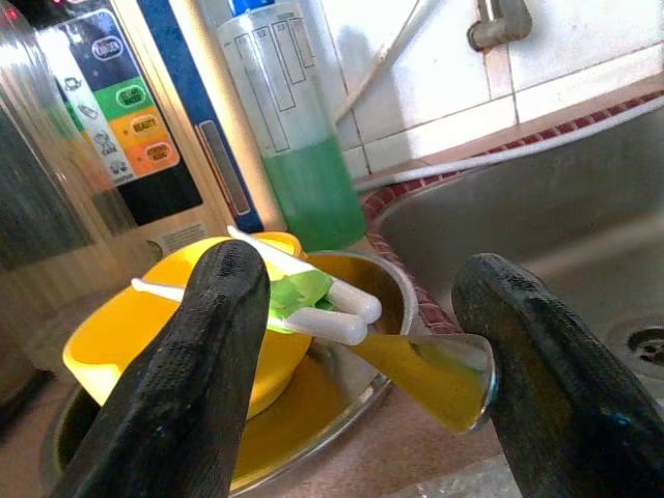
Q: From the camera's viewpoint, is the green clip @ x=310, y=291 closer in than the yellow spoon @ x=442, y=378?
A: No.
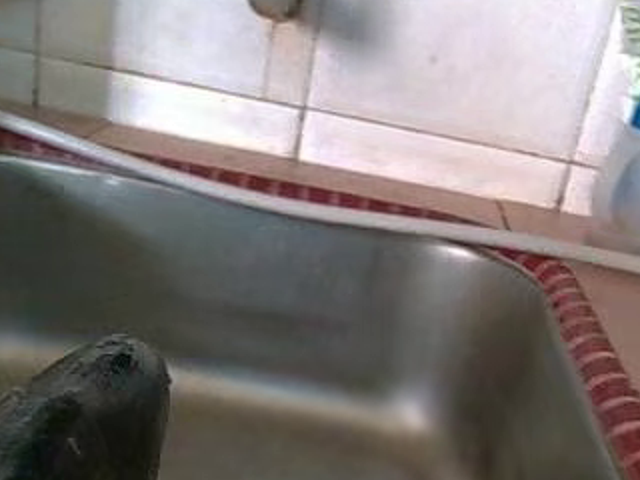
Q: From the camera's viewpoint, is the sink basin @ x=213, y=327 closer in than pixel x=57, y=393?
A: No.
